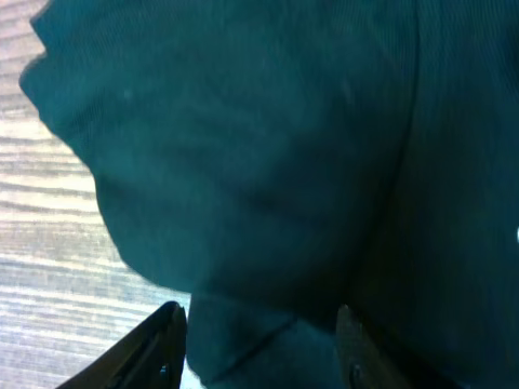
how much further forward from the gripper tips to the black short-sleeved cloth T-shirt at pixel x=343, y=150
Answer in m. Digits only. 0.060
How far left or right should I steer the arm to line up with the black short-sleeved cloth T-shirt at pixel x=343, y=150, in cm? right 3.2
